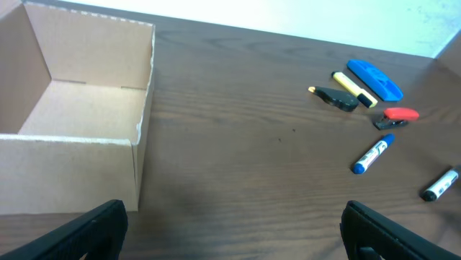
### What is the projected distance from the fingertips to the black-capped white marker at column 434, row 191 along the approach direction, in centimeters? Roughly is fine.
18

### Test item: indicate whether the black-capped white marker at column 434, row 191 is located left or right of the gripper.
right

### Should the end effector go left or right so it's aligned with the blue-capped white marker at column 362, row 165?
right

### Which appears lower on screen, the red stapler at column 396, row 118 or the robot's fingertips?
The robot's fingertips

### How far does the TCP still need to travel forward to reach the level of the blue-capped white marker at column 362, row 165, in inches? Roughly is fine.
8

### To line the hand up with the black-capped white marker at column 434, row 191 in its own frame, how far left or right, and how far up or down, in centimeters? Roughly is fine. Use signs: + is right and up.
[29, -15]

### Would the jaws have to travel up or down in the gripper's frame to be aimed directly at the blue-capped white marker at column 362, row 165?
down

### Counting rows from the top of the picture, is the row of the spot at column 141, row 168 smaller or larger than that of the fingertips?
Smaller

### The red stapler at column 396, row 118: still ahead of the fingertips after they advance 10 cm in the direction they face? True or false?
True

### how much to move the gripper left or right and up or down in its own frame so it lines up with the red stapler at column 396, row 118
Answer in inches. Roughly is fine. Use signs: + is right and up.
[12, -4]

